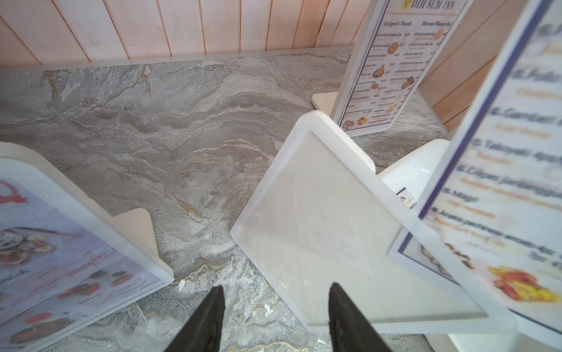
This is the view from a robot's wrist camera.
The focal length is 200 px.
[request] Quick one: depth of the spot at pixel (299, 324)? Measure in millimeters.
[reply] 268
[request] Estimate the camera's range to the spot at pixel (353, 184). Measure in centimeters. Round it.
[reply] 13
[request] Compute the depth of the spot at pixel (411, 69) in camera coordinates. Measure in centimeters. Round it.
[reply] 33
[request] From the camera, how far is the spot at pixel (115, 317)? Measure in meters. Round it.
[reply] 0.22
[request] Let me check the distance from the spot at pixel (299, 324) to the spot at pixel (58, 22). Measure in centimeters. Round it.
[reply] 54
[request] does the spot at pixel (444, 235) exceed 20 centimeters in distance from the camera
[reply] no
